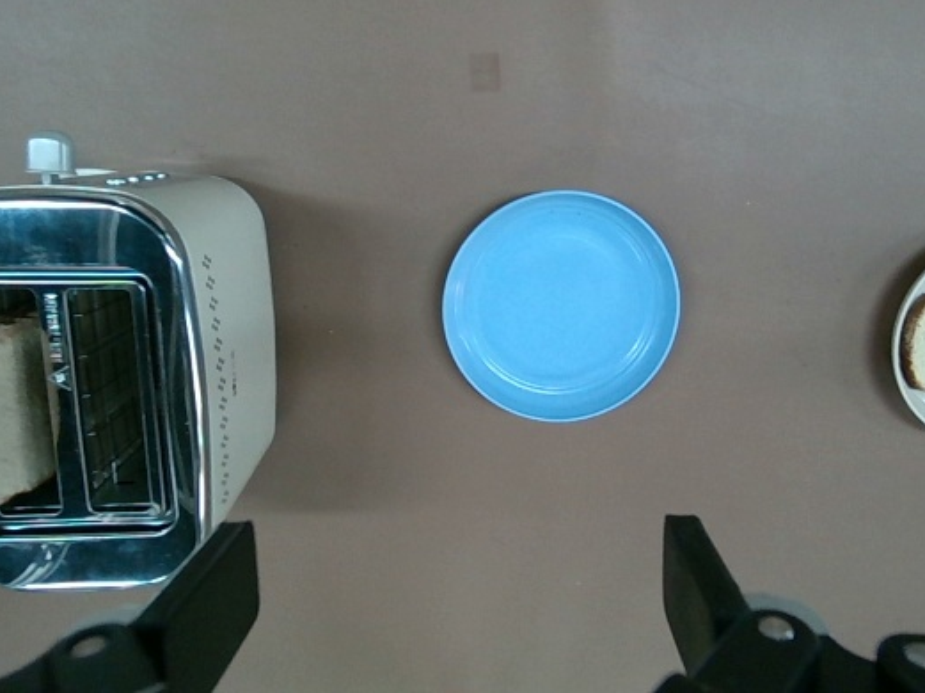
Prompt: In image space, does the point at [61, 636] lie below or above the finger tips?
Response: The point at [61, 636] appears below the finger tips in the frame.

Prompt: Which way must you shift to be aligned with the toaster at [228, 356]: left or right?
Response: My answer: left.

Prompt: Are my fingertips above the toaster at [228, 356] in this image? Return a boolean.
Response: False.

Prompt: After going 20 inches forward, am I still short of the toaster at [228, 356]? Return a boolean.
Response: False

